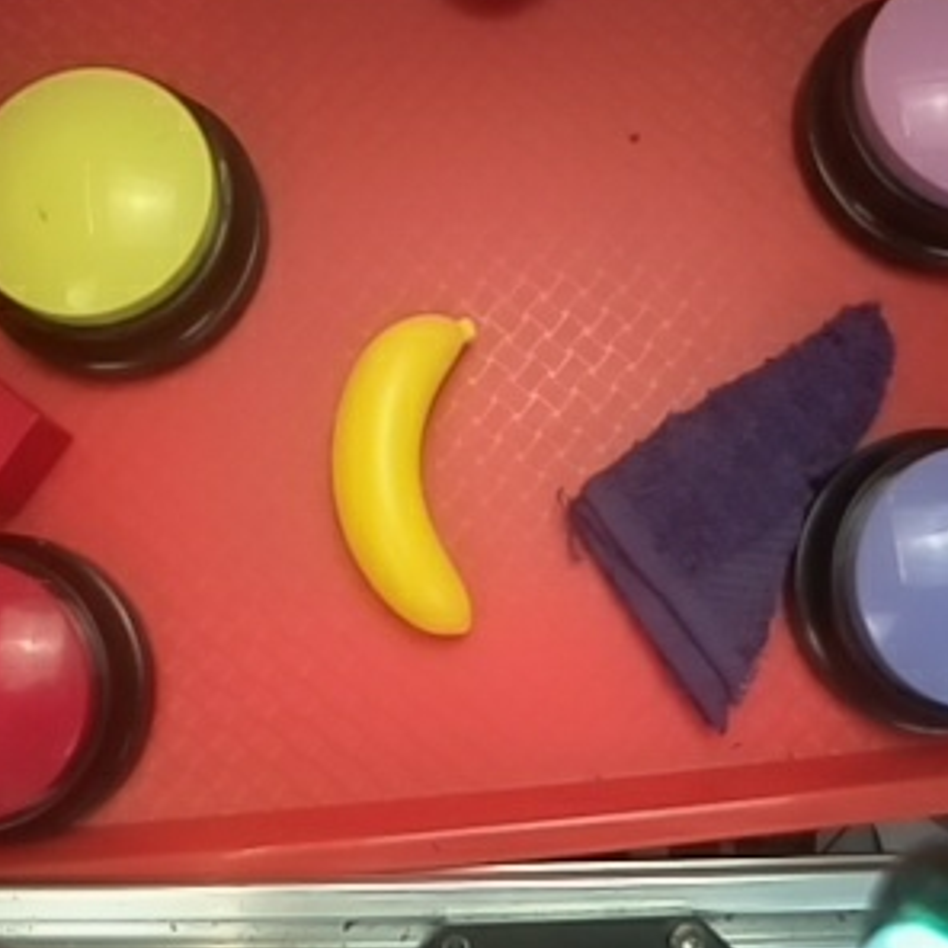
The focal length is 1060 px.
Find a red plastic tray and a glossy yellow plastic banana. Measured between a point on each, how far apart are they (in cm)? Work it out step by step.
Red plastic tray: at (475, 779), depth ≈ 29.3 cm
Glossy yellow plastic banana: at (401, 475), depth ≈ 27.9 cm
Difference across the image ≈ 8.4 cm
Depth difference = 29.3 - 27.9 = 1.4 cm
Straight-line distance = sqrt(difference across the image^2 + depth difference^2) = sqrt(8.4^2 + 1.4^2) = 8.5 cm
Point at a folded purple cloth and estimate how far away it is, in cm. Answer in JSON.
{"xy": [731, 491], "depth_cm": 28.8}
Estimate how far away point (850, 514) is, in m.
0.280
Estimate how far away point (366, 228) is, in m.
0.299
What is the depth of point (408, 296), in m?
0.299
